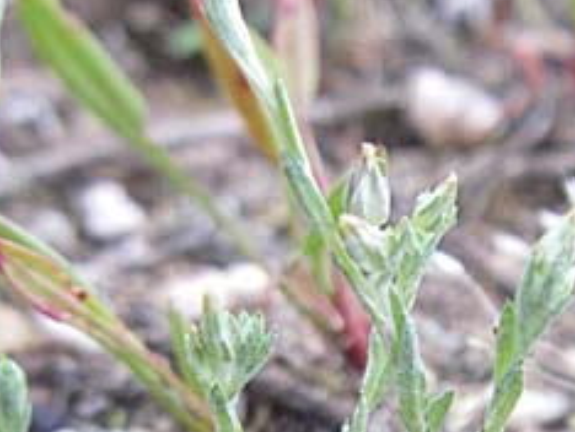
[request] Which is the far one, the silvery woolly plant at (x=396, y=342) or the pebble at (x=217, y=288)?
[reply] The pebble is the more distant one.
